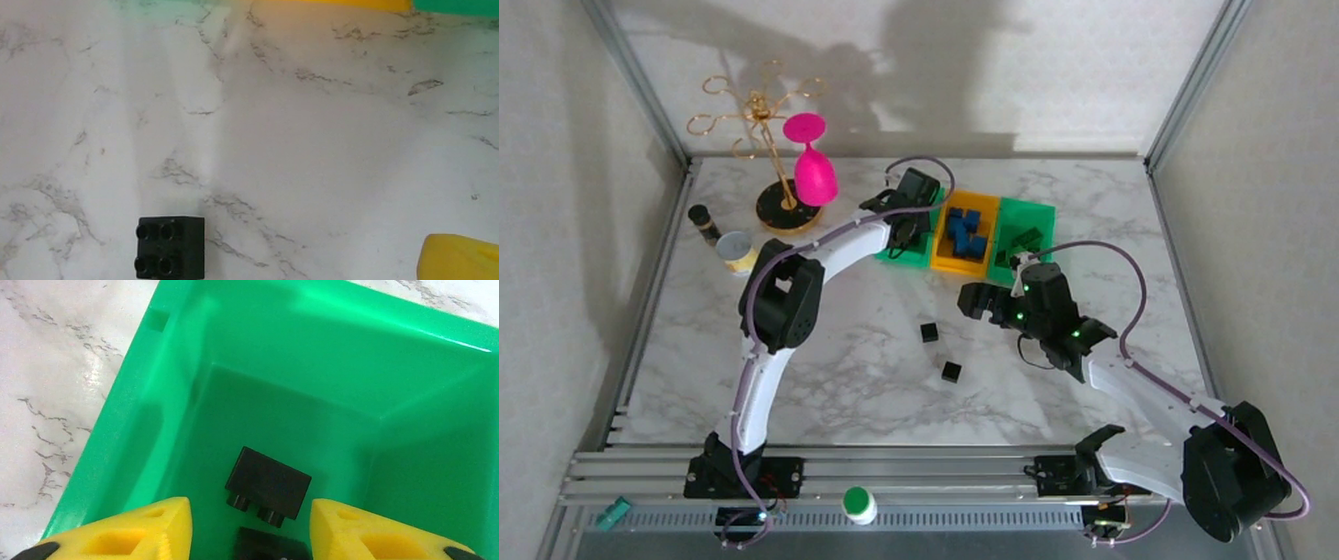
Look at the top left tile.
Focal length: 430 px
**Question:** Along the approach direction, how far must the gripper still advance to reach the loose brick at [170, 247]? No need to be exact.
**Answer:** I'd say 96 mm.

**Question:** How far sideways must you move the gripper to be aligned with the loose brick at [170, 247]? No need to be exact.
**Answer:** Just about 19 mm left.

